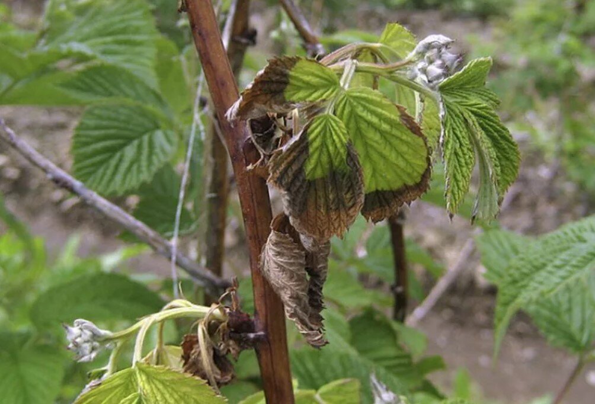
From this vantage point, how far off is the dried curled leaf at column 290, row 276? Use centimetres. A rough figure will do.
28 cm.
Depth check: is the background leaf at column 120, row 147 in front of the leaf with brown spot at column 385, row 151 from the camera's point of view? Answer yes or no.
No.
What's the depth of the small green leaflet at column 474, row 141 in this frame? Use centimetres. A rough figure will do.
29 cm.
The spot at column 333, row 112 — depth? Use centimetres. A rough figure will do.
28 cm.
What's the distance from my viewpoint to the spot at column 54, row 23? Use centimetres. A rough figure will do.
60 cm.
What's the camera's distance to the spot at column 382, row 340? Use centimetres. A rough figure will do.
58 cm.
